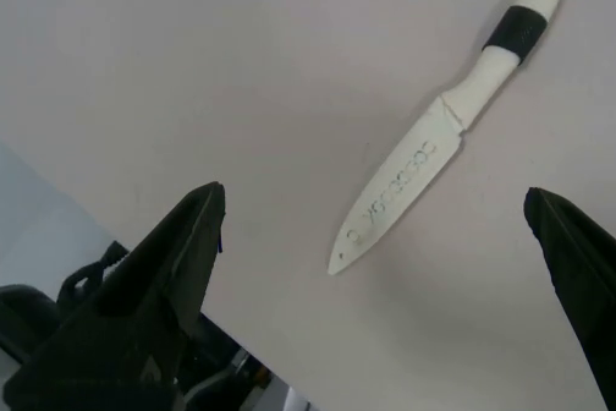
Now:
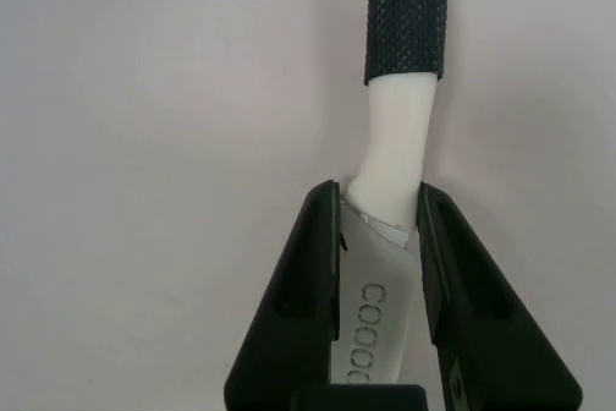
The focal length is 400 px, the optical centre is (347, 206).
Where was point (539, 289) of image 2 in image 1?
[579, 148]
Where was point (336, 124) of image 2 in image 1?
[470, 6]
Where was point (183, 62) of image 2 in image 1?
out of view
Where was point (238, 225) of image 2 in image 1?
[389, 55]
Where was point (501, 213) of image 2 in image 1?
[566, 91]
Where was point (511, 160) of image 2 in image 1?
[584, 57]
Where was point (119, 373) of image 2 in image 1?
[288, 127]
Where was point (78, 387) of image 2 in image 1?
[262, 130]
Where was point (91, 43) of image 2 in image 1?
out of view
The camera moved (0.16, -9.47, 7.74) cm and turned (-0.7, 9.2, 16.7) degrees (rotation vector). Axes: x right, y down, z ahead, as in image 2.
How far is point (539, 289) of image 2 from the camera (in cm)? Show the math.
Same point in image 1: (579, 148)
Lens distortion: small
With the camera's turn undone = (579, 148) rotated by (0.7, -9.2, -16.7) degrees = (477, 96)
Disparity in y = 96 − 289 = -193 px
Pixels from centre = 96 − 206 = -110 px
Depth = (focal length × move down − pixels from centre × move ahead) / disparity = (400 × (-9.47) − (-110) × 7.74) / (-193) = (-3788 − (-851.4)) / (-193) = -2936.6 / (-193) = 15.2 cm
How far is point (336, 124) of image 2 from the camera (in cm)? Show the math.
Same point in image 1: (470, 6)
Lens distortion: small
With the camera's turn undone = (470, 6) rotated by (0.7, -9.2, -16.7) degrees = (343, -13)
Disparity in y = -13 − 124 = -137 px
Pixels from centre = -13 − 206 = -219 px
Depth = (focal length × move down − pixels from centre × move ahead) / disparity = (400 × (-9.47) − (-219) × 7.74) / (-137) = (-3788 − (-1695.06)) / (-137) = -2092.94 / (-137) = 15.3 cm
